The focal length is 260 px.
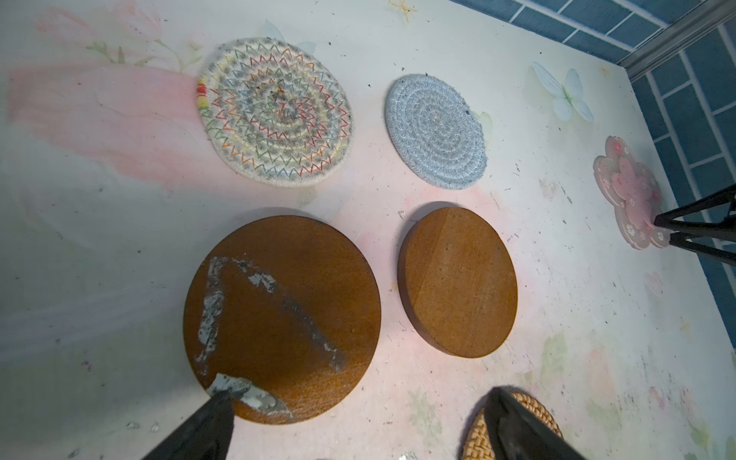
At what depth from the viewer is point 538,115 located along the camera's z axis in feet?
1.020

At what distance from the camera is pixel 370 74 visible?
0.223m

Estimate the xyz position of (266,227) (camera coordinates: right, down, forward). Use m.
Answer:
(-0.056, -0.012, 0.154)

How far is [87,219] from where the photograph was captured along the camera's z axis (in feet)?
0.421

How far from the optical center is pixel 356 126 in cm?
20.7

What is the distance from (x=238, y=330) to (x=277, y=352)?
0.023m

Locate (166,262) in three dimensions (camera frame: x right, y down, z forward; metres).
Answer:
(-0.102, 0.006, 0.137)

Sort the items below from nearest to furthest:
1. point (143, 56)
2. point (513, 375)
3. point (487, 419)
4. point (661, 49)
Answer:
point (487, 419) → point (143, 56) → point (513, 375) → point (661, 49)

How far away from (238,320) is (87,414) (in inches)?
2.72

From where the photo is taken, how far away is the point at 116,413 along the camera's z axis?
0.117 meters

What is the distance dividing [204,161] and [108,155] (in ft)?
0.146

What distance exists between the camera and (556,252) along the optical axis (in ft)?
0.873

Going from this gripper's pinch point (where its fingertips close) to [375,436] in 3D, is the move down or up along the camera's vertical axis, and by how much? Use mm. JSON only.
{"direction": "down", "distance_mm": 57}

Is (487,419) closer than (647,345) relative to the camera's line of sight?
Yes

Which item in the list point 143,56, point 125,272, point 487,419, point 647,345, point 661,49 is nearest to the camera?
point 487,419

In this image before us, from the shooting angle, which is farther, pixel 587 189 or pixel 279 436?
pixel 587 189

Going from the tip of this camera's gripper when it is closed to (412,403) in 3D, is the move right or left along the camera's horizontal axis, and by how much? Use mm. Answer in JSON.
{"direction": "right", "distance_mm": 36}

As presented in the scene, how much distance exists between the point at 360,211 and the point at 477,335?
12.3 centimetres

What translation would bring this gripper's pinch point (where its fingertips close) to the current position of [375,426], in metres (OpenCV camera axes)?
(0.011, 0.052, 0.066)

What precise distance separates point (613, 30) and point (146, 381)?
0.714 metres

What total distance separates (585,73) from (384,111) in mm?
380

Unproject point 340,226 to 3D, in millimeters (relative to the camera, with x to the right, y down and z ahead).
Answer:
(-14, -14, 182)

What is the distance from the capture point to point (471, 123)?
0.841ft

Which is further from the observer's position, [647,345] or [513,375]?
[647,345]

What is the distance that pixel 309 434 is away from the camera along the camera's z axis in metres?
0.146

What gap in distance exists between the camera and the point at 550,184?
0.949ft

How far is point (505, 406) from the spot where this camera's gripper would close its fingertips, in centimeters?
4.9
